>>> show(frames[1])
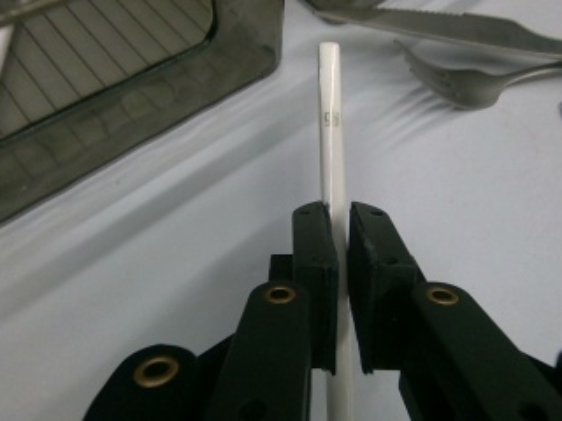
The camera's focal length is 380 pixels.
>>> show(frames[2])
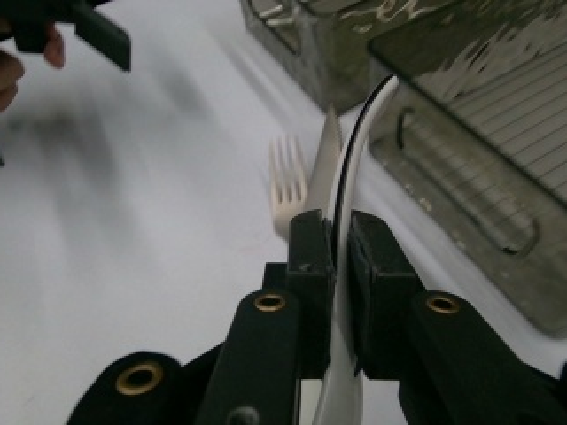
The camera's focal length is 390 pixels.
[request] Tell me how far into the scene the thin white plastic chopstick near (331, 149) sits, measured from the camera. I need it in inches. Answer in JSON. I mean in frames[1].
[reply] {"result_in": 4.0}
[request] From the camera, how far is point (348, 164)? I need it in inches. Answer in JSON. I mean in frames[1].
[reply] {"result_in": 6.0}
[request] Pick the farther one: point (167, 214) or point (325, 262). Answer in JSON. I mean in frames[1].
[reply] {"result": "point (167, 214)"}
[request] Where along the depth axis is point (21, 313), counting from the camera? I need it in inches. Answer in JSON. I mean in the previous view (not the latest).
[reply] {"result_in": 4.9}
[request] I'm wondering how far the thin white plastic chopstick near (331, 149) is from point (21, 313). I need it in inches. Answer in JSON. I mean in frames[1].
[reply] {"result_in": 4.3}
